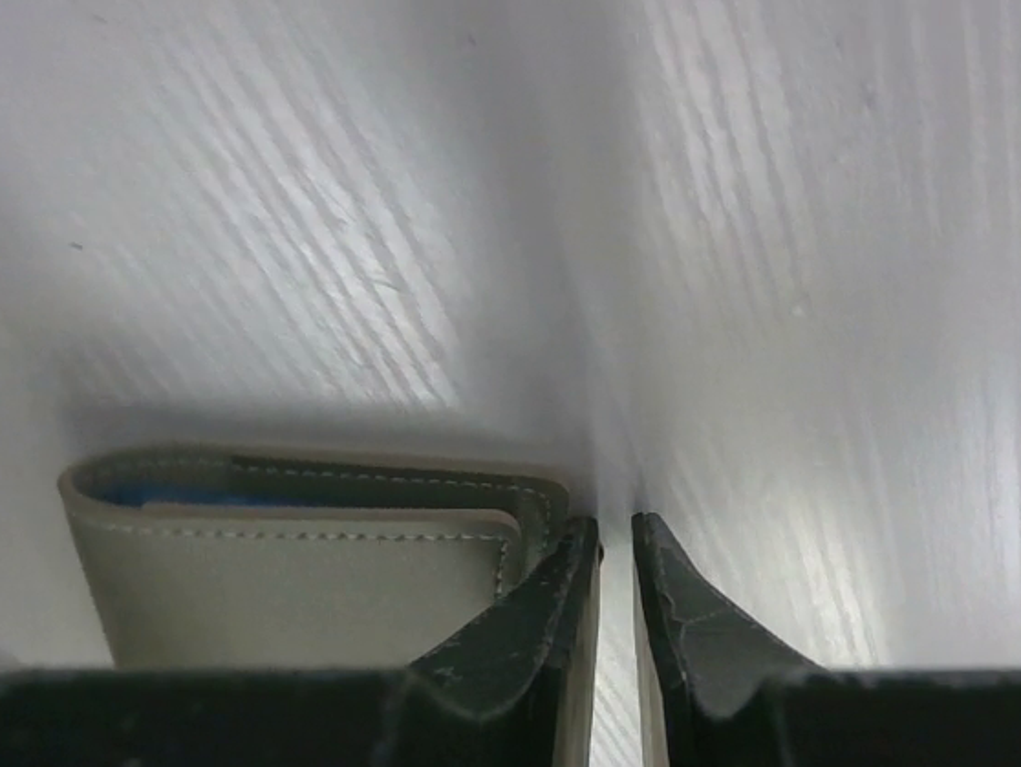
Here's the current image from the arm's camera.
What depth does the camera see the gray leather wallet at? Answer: Approx. 5.1 in
